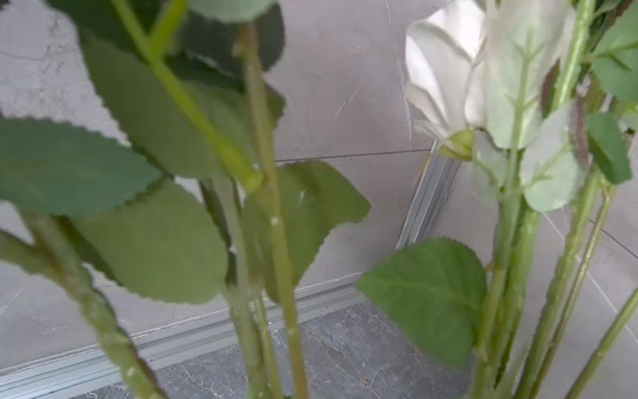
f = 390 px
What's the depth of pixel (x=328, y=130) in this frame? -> Approx. 45.7cm
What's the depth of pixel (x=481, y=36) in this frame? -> Approx. 11.4cm
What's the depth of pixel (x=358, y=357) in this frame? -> Approx. 46.8cm
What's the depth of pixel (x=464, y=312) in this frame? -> Approx. 10.3cm
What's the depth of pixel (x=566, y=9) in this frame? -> Approx. 8.8cm
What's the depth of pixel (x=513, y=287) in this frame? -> Approx. 10.5cm
